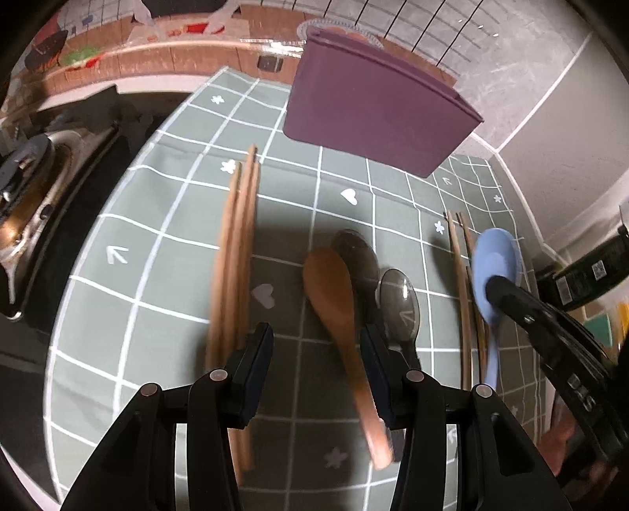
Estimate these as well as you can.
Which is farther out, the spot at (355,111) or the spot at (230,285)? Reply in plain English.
Looks like the spot at (355,111).
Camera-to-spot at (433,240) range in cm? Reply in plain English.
That's 20.7 cm.
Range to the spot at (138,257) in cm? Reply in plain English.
11.9 cm, roughly.
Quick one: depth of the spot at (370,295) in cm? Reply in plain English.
That's 16.2 cm.
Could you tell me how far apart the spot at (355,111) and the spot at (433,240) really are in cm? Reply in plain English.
About 13.8 cm.
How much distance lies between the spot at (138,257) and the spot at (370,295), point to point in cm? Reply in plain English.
Best guess: 15.4 cm.
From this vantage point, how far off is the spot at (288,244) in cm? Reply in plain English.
About 16.0 cm from the camera.
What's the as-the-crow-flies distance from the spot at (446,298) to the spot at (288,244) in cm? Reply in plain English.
About 13.9 cm.
